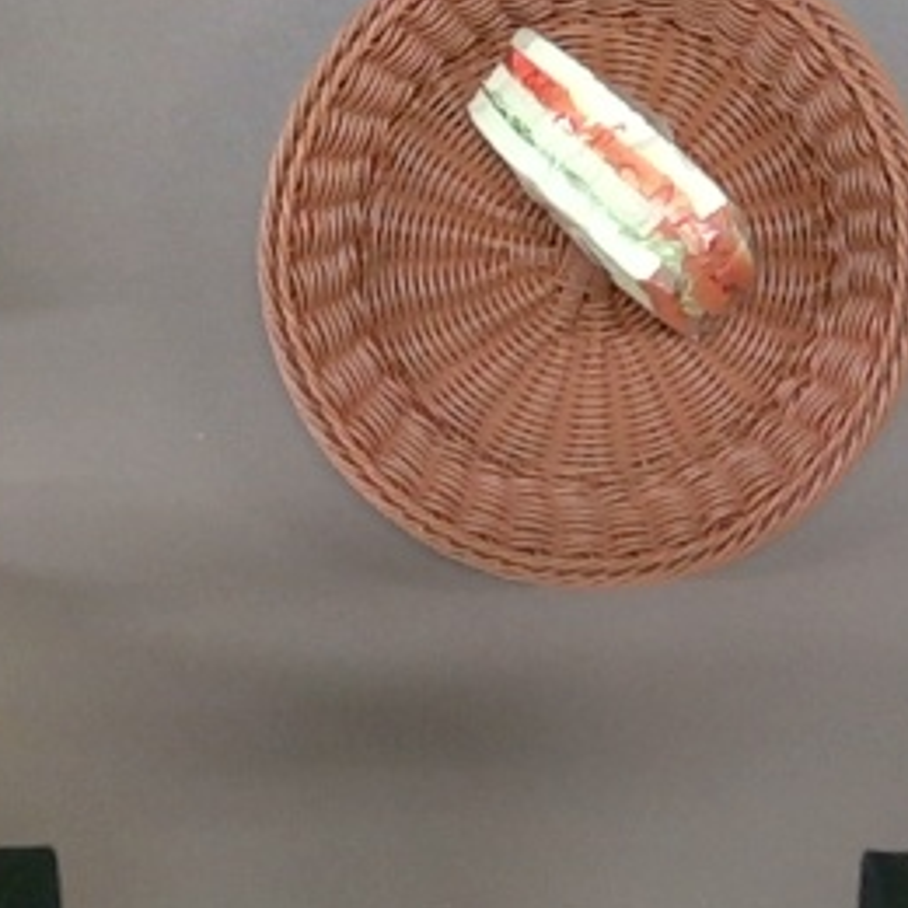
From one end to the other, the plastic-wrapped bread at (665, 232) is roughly 14.1 cm.
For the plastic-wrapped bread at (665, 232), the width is 5.0 cm.
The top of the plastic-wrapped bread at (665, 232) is 13.9 cm above the table.
